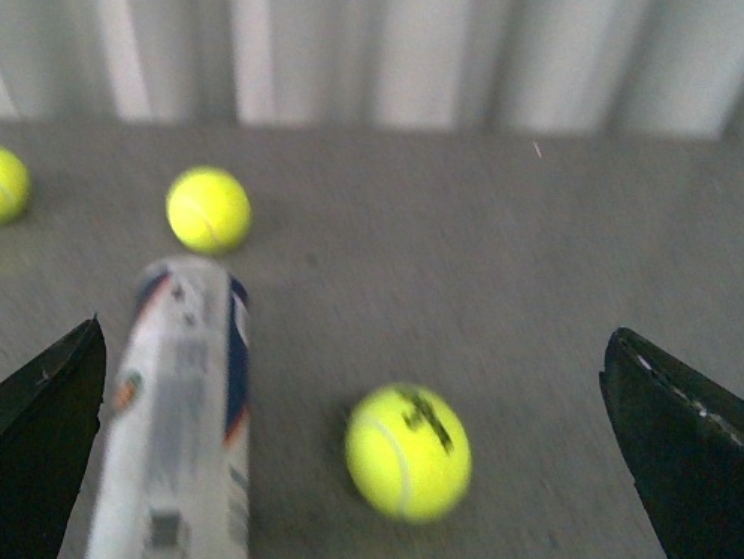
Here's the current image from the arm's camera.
the tennis ball at pixel [407, 443] breadth: 71 millimetres
